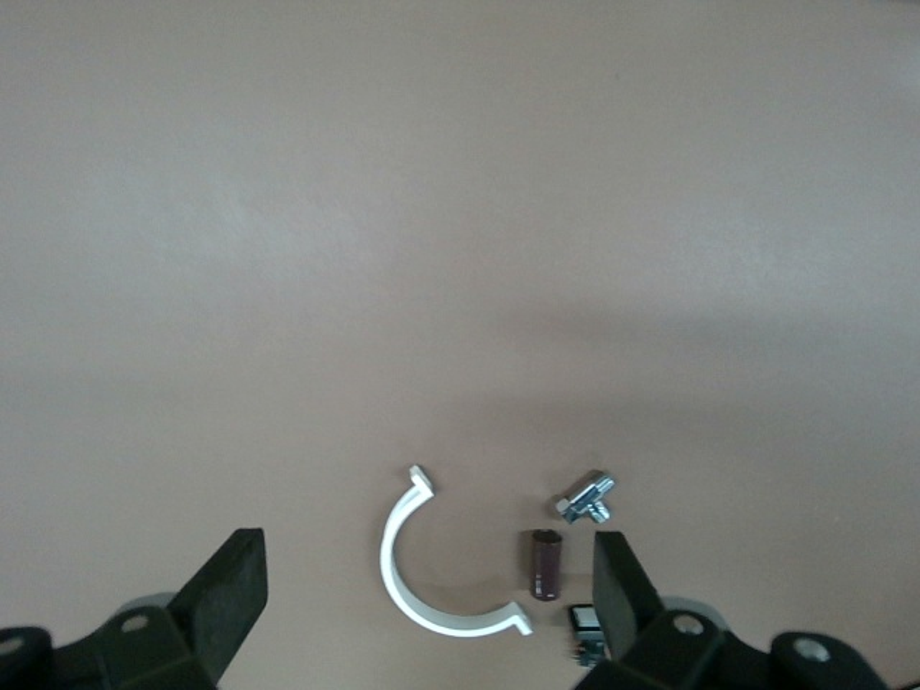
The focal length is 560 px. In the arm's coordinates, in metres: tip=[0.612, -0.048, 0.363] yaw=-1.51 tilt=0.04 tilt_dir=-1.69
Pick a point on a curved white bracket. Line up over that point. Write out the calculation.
Curved white bracket: at (449, 624)
Going straight down, the gripper lands at: (438, 380)
Error right in the picture ~ 0.004 m
Error up in the picture ~ -0.241 m
Picture right, in the arm's axes = (cos(yaw), sin(yaw)) = (cos(-1.51), sin(-1.51)) = (0.061, -0.998)
Picture up, in the arm's axes = (-sin(yaw), cos(yaw)) = (0.998, 0.061)
Move = error right * picture right + error up * picture up = 0.004 * (0.061, -0.998) + (-0.241) * (0.998, 0.061) = (-0.240, -0.019) m
Target = tip + move = (0.612, -0.048) + (-0.240, -0.019) = (0.372, -0.067) m
Length of the move = sqrt((-0.240)**2 + (-0.019)**2) = 0.241 m
Lined up before the move (within 0.02 m)? 0.241 >= 0.02, so no
